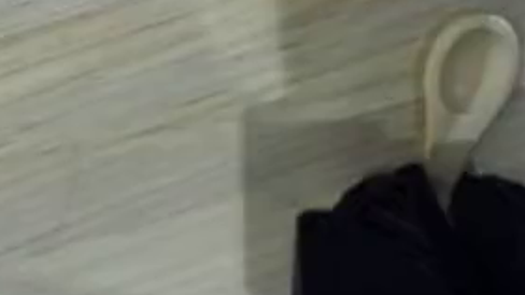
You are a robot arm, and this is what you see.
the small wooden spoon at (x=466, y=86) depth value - 20 centimetres
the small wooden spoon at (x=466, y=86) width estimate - 3 centimetres
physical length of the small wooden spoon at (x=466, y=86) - 4 centimetres
